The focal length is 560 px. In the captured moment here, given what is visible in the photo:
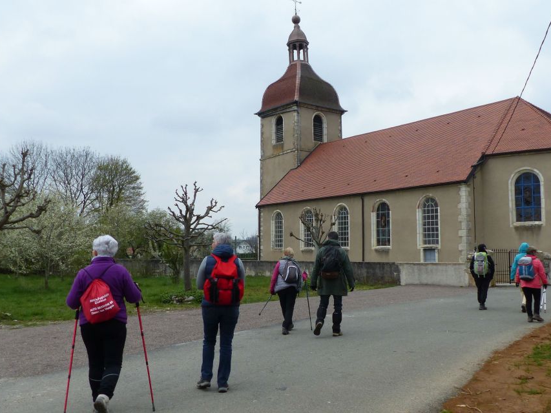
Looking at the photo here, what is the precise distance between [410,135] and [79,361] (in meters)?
28.1

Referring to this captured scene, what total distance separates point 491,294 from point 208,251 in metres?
30.4

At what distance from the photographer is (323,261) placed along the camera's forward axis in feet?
31.2

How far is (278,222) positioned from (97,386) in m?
32.4

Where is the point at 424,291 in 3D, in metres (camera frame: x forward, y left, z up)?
(18.24, -4.96, -2.83)

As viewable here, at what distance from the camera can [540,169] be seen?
2499 cm

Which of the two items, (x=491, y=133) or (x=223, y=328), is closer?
(x=223, y=328)

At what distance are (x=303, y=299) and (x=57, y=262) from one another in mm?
16136

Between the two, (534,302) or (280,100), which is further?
(280,100)

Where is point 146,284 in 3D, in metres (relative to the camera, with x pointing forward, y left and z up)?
(25.67, 5.85, -3.57)

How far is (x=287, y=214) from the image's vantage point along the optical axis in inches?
1431

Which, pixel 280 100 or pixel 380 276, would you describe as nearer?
pixel 380 276

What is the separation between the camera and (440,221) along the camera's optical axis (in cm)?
2662

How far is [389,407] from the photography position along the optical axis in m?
5.20

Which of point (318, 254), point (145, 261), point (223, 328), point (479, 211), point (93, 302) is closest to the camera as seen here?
point (93, 302)

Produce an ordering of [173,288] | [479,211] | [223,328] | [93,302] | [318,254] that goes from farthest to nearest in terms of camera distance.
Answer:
[479,211] → [173,288] → [318,254] → [223,328] → [93,302]

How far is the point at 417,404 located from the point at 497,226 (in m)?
22.7

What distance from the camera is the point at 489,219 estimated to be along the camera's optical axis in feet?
86.2

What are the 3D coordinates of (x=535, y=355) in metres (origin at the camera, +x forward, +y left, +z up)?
(7.38, -3.53, -2.03)

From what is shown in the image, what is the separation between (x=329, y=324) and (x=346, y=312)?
6.64ft

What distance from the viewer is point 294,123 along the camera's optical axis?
39489 millimetres

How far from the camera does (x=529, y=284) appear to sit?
10.7 metres

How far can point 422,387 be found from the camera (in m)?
5.88
